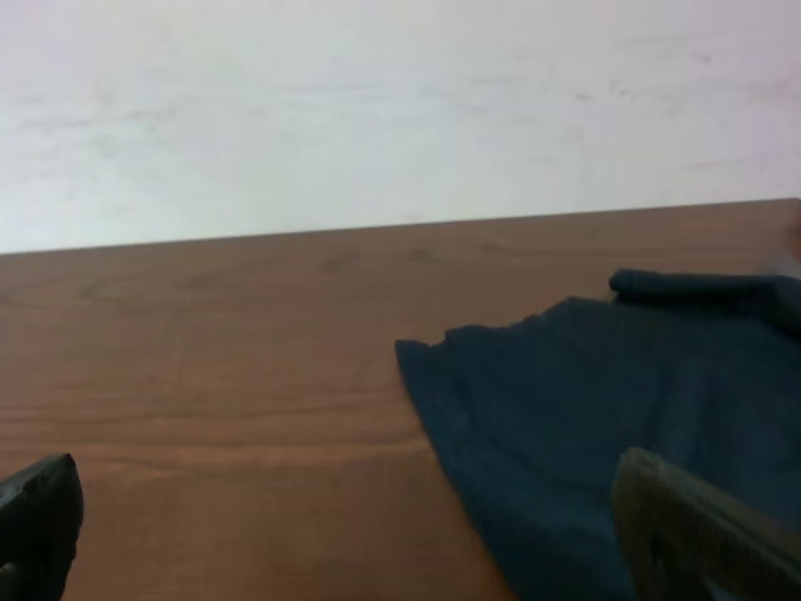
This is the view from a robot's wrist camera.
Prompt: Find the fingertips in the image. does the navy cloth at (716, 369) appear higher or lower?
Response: higher

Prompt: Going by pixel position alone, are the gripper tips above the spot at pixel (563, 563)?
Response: yes

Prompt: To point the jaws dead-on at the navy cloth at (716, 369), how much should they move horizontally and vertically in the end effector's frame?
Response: 22.6 cm to the right, 10.4 cm down

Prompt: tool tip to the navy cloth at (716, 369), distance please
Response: 32.4 cm

